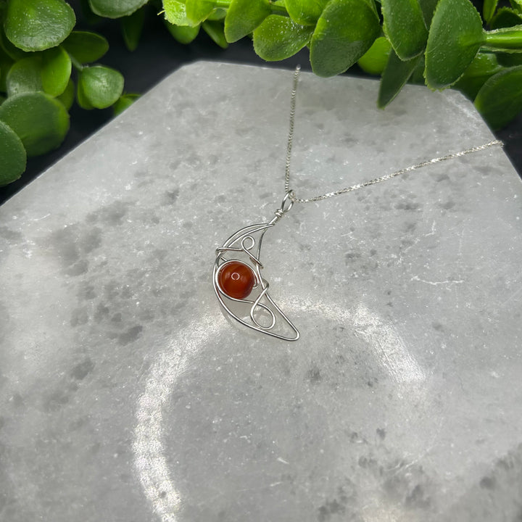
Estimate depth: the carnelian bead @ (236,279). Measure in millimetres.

229 mm

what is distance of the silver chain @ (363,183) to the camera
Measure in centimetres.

24.2 cm

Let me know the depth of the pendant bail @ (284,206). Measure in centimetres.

23.9 cm

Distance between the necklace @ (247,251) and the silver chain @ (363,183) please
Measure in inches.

1.4 in

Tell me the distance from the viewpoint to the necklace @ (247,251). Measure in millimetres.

233 mm

